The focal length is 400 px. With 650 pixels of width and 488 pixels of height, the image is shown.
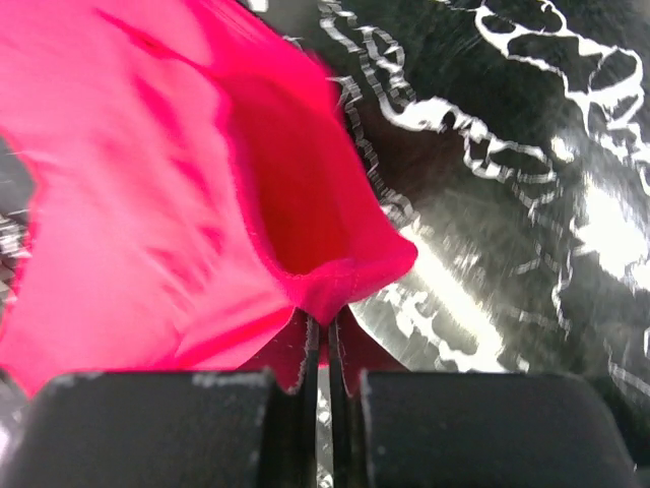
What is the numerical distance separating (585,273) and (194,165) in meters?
0.241

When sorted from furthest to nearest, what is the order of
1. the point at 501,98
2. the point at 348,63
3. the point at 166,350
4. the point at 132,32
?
the point at 166,350
the point at 132,32
the point at 348,63
the point at 501,98

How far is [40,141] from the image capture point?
33.5 cm

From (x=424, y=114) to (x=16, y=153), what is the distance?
371mm

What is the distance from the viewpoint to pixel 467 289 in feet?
0.738

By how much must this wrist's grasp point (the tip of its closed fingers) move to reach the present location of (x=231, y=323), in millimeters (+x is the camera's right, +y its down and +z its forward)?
(-74, 38, 156)

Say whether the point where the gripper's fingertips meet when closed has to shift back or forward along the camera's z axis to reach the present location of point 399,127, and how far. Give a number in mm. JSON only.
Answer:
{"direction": "forward", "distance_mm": 56}

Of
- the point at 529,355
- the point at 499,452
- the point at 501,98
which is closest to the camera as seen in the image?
the point at 499,452

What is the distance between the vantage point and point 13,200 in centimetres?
39.8

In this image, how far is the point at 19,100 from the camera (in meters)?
0.318

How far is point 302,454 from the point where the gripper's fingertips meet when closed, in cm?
8.8

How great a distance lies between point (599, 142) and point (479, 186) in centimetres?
5.3

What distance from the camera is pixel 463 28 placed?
176 millimetres

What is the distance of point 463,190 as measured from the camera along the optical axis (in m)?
0.204

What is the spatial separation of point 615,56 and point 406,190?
0.104 metres

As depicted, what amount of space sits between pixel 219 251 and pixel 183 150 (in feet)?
0.244

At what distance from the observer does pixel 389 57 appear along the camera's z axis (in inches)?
7.63

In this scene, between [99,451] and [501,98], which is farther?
[501,98]

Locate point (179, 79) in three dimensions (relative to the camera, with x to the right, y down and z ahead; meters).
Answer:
(-0.094, -0.106, 0.247)

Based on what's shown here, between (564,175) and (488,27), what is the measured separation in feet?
0.244

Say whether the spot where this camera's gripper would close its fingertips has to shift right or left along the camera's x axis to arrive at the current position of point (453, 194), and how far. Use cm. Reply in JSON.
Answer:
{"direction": "right", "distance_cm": 6.7}

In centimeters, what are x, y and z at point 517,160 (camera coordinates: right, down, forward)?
(8.9, -4.2, 18.8)

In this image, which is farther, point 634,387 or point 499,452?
point 634,387

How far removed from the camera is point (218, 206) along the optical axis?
10.77 inches

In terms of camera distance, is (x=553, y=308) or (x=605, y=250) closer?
(x=605, y=250)

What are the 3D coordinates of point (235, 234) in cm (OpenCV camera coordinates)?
(-6.5, -1.0, 27.6)

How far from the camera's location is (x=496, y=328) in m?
0.227
